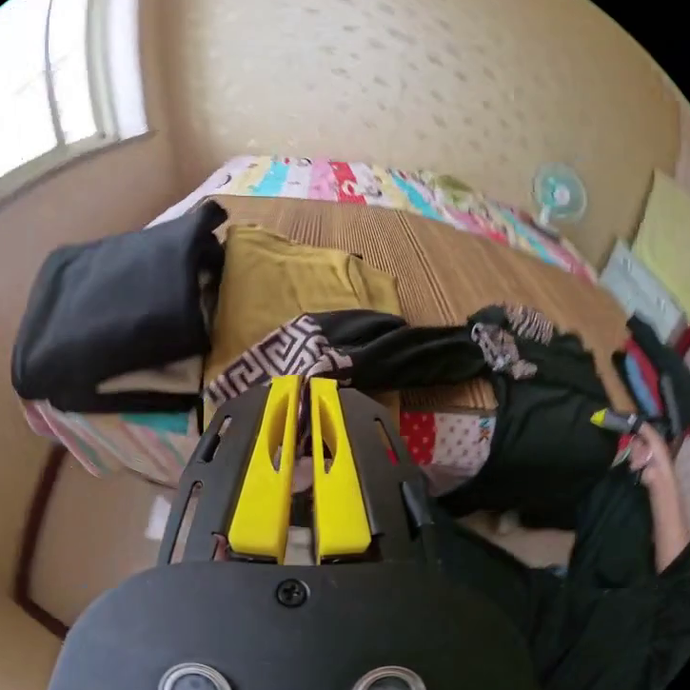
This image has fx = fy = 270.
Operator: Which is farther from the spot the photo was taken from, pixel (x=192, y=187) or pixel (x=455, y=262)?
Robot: pixel (x=192, y=187)
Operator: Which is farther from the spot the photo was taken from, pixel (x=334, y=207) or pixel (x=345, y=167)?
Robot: pixel (x=345, y=167)
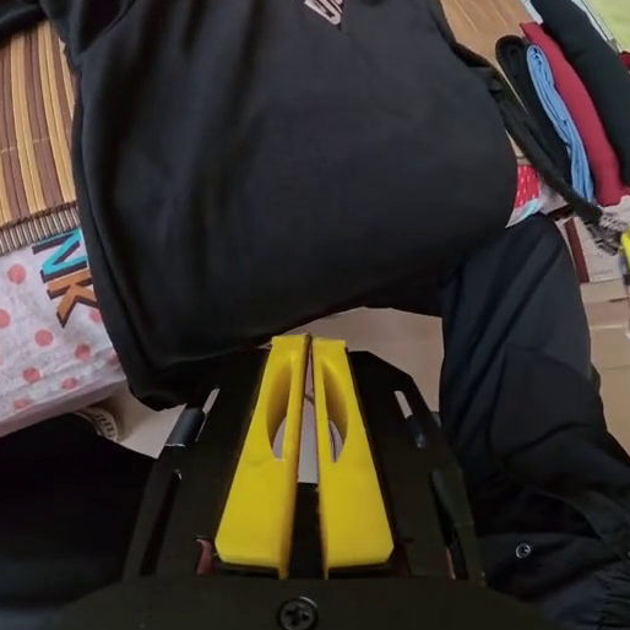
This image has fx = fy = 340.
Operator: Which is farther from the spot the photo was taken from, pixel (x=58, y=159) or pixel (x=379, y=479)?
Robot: pixel (x=58, y=159)
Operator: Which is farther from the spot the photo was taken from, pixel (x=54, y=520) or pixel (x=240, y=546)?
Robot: pixel (x=54, y=520)
